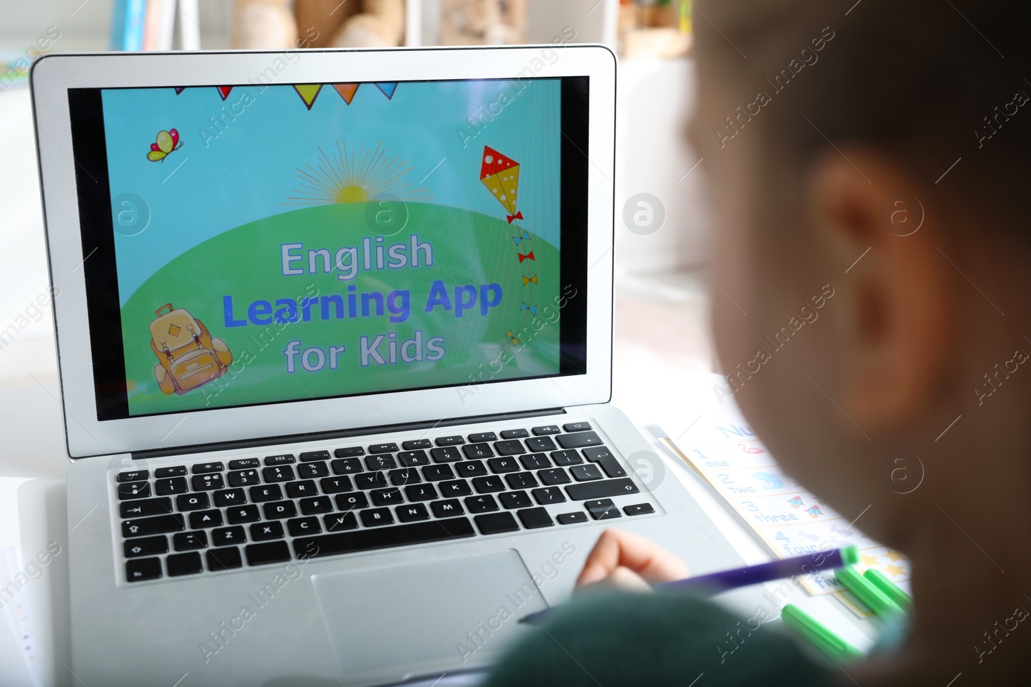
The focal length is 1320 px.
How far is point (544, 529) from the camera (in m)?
0.682
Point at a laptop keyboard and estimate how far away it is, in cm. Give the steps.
Position in the image: (365, 496)
Edge pixels: (122, 525), (625, 472)
Apparent size = √((625 - 122)² + (525 - 472)²) = 506 px
Physical size ≈ 26.8 cm
Distance from the camera = focal length × physical size / apparent size = 1320 × 26.8 / 506 = 69.9 cm
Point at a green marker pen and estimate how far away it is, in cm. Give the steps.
Position in the image: (819, 633)
Edge pixels: (781, 609), (858, 658)
Apparent size = √((858 - 781)² + (658 - 609)²) = 91 px
Physical size ≈ 4.2 cm
Distance from the camera = focal length × physical size / apparent size = 1320 × 4.2 / 91 = 60.9 cm
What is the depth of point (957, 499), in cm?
42.9
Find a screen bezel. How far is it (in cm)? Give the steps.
Position in the image: (329, 408)
Edge pixels: (53, 264), (609, 214)
Apparent size = √((609 - 53)² + (264 - 214)²) = 558 px
Physical size ≈ 31.8 cm
Distance from the camera = focal length × physical size / apparent size = 1320 × 31.8 / 558 = 75.2 cm
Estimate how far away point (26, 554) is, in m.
0.664
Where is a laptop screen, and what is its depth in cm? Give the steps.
Position in the image: (329, 238)
Edge pixels: (86, 254), (585, 221)
Apparent size = √((585 - 86)² + (254 - 221)²) = 500 px
Physical size ≈ 28.7 cm
Distance from the camera = focal length × physical size / apparent size = 1320 × 28.7 / 500 = 75.8 cm
